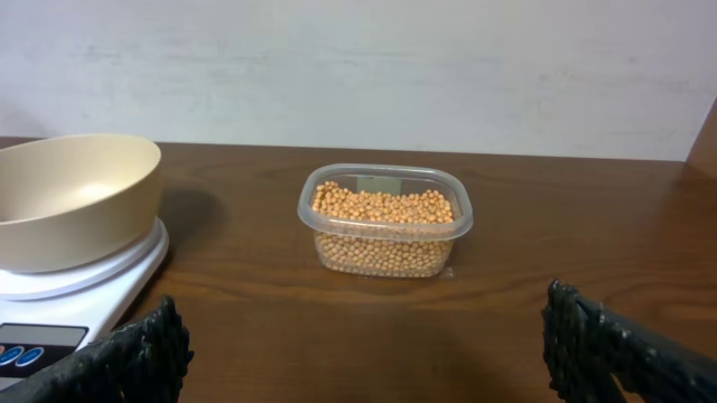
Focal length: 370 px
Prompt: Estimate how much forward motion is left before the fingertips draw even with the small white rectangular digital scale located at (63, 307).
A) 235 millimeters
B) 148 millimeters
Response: B

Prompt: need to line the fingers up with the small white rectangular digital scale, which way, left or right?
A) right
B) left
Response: B

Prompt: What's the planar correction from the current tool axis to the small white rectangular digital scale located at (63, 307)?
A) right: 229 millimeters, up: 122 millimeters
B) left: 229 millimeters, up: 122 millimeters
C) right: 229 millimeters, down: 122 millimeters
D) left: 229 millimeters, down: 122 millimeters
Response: D

